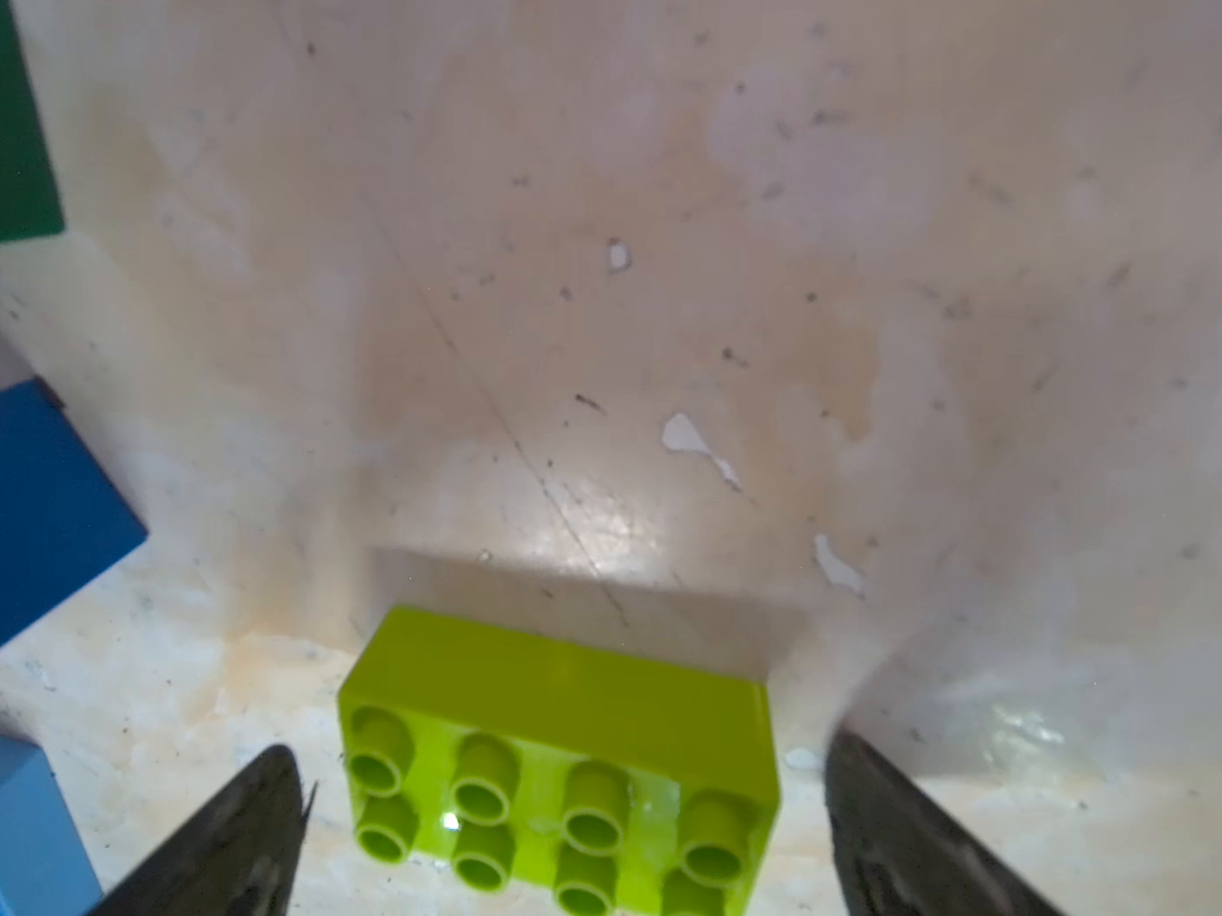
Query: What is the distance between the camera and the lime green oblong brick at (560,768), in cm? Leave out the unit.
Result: 8.3
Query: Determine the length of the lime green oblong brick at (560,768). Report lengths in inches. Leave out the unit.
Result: 2.5
